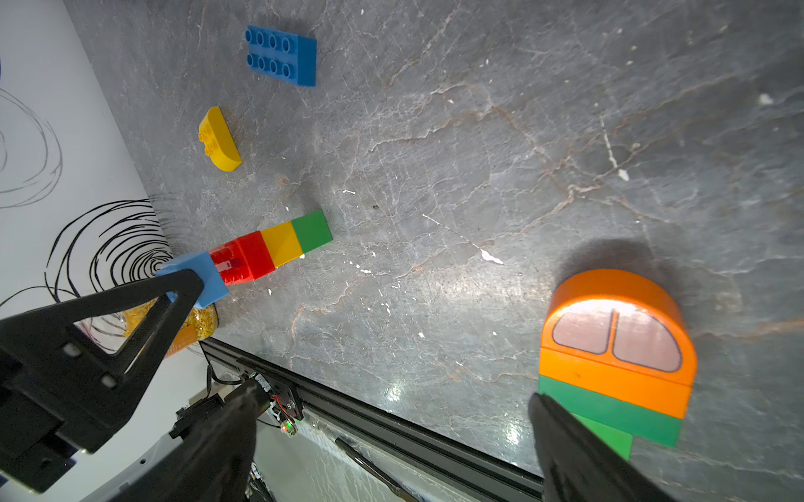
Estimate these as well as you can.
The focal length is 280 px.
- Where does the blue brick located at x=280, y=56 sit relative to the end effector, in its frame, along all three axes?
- Left 93 mm, up 117 mm, forward 204 mm.
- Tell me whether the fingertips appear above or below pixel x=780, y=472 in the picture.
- Above.
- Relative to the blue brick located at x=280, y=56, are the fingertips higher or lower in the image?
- Lower.
